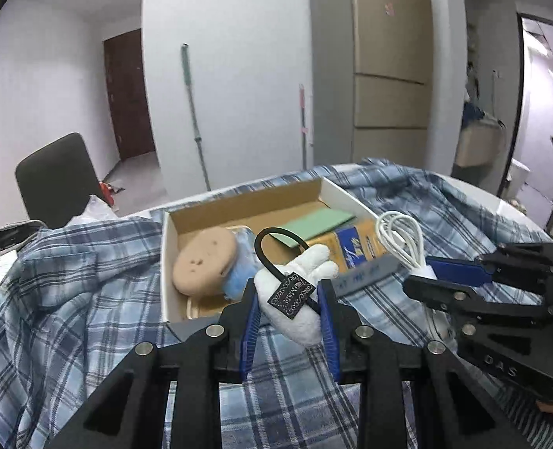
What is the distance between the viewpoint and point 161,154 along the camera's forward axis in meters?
1.224

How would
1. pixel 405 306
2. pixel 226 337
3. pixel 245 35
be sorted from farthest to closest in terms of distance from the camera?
pixel 245 35, pixel 405 306, pixel 226 337

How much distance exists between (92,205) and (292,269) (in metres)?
0.404

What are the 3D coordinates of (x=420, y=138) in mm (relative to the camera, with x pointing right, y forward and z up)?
(787, 1094, 480)

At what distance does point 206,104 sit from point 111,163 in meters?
2.846

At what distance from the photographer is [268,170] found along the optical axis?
4.852 ft

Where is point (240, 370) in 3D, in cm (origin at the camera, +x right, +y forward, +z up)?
(-1.2, 6.5, -4.6)

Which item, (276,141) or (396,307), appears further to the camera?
(276,141)

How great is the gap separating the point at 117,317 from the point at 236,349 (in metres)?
0.218

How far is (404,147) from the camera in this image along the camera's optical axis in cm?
109.6

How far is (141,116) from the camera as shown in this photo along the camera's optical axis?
10.169 ft

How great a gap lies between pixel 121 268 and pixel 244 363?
9.91 inches

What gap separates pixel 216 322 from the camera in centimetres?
17.5

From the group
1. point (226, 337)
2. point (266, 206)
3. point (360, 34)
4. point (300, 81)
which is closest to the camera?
point (226, 337)

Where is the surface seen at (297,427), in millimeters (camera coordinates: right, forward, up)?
(13, 127, -146)

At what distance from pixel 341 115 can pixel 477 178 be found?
183.8 centimetres

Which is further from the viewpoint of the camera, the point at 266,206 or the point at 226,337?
the point at 266,206

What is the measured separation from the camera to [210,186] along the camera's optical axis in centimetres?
141.7

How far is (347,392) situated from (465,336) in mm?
107

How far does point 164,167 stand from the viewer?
4.157 feet

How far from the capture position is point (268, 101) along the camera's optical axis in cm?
125.2

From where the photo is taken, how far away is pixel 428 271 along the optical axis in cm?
14.7
